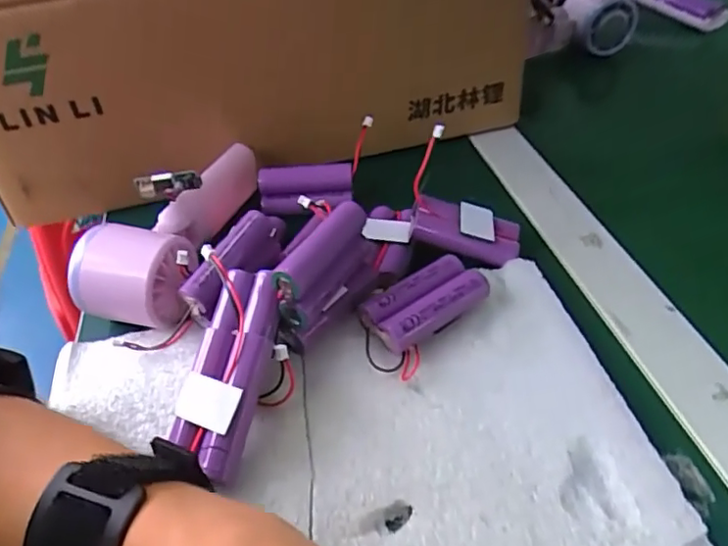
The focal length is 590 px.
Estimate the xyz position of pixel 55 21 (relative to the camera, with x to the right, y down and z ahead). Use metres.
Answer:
(-0.223, -0.182, 0.414)

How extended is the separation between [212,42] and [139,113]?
18.3cm

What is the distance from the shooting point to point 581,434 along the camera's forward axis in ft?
0.890

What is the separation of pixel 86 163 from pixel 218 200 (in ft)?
0.359

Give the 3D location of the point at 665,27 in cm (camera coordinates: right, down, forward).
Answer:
(31.6, -25.7, 64.3)

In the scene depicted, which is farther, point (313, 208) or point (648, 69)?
point (648, 69)

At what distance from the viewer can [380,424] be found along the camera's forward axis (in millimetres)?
282

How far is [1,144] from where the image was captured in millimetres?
393

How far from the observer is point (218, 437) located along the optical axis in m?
0.251

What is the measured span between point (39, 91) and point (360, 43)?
0.214m

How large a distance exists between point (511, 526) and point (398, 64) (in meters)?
0.272

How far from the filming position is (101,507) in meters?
0.182

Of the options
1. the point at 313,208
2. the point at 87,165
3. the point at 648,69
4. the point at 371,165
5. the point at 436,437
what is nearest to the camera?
the point at 436,437

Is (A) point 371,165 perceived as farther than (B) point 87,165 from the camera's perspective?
Yes

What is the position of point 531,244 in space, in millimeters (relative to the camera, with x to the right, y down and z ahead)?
(104, -18, 376)

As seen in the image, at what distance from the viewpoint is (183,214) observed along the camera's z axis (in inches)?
14.59

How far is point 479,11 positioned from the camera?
34.5 centimetres

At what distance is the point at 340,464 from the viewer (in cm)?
26.6

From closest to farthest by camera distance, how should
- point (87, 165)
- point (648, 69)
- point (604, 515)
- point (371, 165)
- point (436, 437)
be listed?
point (604, 515) < point (436, 437) < point (87, 165) < point (371, 165) < point (648, 69)

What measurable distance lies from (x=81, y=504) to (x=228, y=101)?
0.331m

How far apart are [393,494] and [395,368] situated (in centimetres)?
6.7

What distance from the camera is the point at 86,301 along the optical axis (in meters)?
0.330

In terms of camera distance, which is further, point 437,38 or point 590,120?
point 590,120
